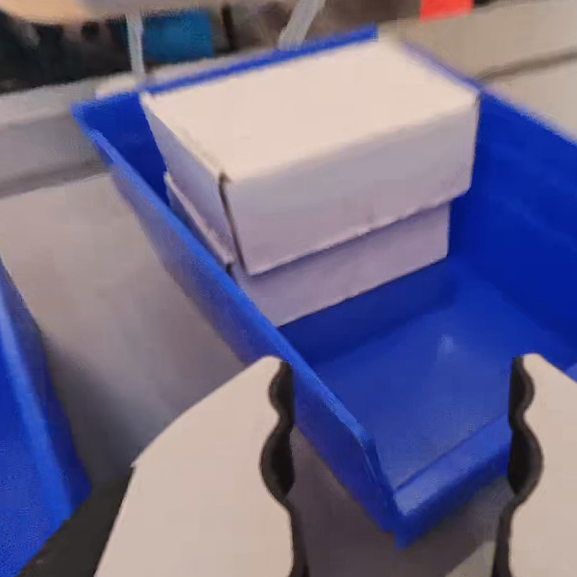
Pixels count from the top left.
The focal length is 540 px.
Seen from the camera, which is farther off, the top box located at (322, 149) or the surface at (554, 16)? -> I'd go with the surface at (554, 16).
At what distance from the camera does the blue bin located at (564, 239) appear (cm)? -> Around 30.9 cm.
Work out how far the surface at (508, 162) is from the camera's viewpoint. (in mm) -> Estimated at 336 mm.
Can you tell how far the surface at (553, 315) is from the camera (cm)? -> Estimated at 32.3 cm.
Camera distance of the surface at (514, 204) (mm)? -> 338 mm or so.
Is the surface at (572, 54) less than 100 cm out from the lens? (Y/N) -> Y
